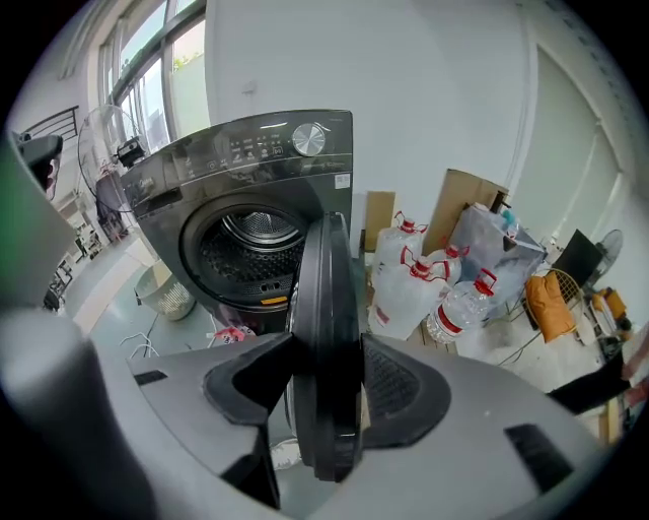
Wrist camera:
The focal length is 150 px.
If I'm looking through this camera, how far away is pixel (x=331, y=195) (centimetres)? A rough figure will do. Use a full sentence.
In this image, the depth of pixel (x=331, y=195) is roughly 36cm.
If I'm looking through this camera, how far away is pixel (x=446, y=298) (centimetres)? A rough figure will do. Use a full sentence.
In this image, the depth of pixel (x=446, y=298) is roughly 74cm.
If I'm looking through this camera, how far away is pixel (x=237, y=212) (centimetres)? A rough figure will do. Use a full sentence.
In this image, the depth of pixel (x=237, y=212) is roughly 33cm.
